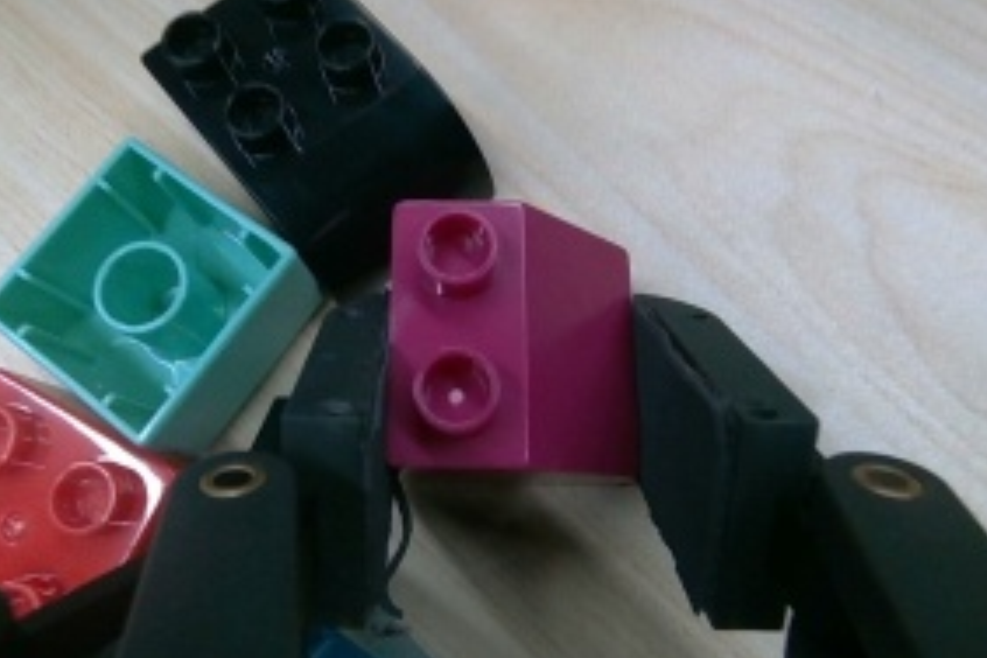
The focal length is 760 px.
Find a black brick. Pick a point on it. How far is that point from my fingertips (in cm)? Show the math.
Where the fingertips would meet: pixel (510, 348), depth ≈ 11.2 cm
Black brick: pixel (313, 103), depth ≈ 11.2 cm
Ahead = object depth - fingertip depth = 11.2 - 11.2 = 0.0 cm
Right of the fingertips ≈ -2.9 cm
Down from the fingertips ≈ -3.6 cm
Straight-line distance = √(ahead² + right² + down²) = √(0.0² + (-2.9)² + (-3.6)²) = 4.6 cm
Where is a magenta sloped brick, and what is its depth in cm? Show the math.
Pixel: (505, 341)
Opposite edges: (512, 204), (512, 470)
Span in pixels = 470 - 204 = 266 px
True span ≈ 2.8 cm
Distance = focal length × true span / span in pixels = 760 × 2.8 / 266 = 8.0 cm
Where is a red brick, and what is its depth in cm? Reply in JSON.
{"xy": [8, 498], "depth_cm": 9.9}
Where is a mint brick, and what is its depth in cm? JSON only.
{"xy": [148, 295], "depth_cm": 10.9}
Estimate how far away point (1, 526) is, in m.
0.097
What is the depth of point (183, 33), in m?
0.114
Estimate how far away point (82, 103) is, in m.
0.138
